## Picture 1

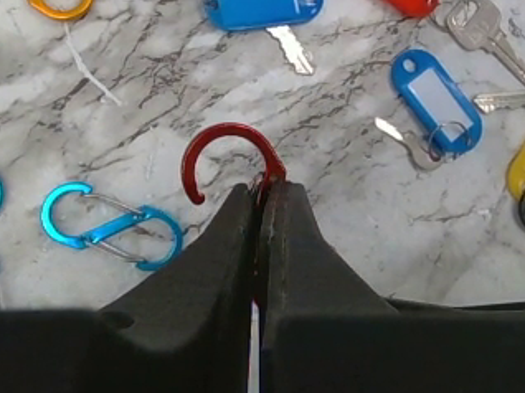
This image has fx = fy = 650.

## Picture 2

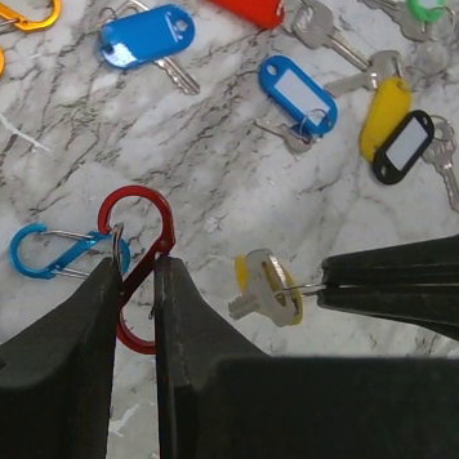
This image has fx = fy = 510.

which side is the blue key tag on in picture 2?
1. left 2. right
1

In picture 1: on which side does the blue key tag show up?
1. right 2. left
1

